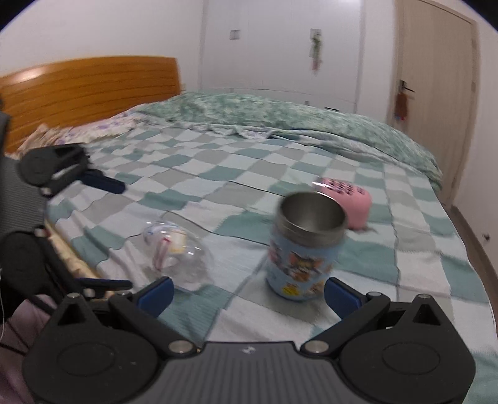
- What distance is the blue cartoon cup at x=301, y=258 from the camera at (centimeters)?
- 20.8 cm
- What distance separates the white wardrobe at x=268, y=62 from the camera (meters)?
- 1.755 m
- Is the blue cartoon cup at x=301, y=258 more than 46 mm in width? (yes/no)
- Yes
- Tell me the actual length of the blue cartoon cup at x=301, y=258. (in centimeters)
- 11.9 cm
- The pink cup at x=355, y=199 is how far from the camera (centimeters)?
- 36.2 cm
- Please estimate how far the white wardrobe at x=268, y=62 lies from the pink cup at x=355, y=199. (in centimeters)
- 200.3 cm
